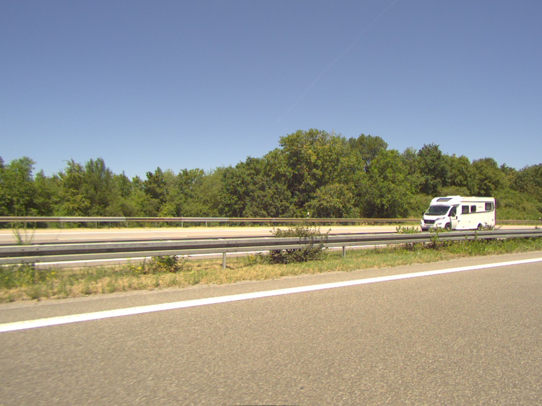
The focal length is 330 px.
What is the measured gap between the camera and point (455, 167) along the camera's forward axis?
59.6m

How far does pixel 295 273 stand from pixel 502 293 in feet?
12.9

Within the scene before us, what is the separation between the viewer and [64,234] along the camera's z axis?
54.1 feet

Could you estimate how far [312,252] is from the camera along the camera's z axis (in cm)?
926

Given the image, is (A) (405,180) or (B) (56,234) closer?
(B) (56,234)

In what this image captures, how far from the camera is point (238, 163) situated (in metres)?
61.8

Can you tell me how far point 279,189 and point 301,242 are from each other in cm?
4009

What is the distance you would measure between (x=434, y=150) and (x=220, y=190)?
39053mm

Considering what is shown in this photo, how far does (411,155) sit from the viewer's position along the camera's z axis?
59.9 m

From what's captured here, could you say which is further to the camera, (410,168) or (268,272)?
(410,168)

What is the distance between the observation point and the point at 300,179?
2253 inches

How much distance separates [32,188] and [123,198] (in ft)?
45.7

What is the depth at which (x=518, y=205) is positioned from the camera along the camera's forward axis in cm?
6394

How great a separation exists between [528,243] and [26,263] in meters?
17.6

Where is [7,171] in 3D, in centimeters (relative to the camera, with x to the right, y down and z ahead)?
(-3970, -459, 4987)

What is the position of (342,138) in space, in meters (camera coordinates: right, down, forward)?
(11.88, -10.25, 55.28)

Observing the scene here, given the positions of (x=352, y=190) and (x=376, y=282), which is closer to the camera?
(x=376, y=282)

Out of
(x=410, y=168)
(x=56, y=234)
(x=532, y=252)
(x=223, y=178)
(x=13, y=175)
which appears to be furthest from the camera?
(x=223, y=178)

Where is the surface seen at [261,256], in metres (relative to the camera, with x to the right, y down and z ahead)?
(-0.26, 1.40, 9.00)

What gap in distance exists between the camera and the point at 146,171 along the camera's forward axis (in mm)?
66349

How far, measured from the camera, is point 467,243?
1242cm

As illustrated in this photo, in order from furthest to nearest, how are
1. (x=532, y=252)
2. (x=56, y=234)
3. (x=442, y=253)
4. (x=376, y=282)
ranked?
1. (x=56, y=234)
2. (x=532, y=252)
3. (x=442, y=253)
4. (x=376, y=282)

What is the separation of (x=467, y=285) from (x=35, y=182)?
60899mm
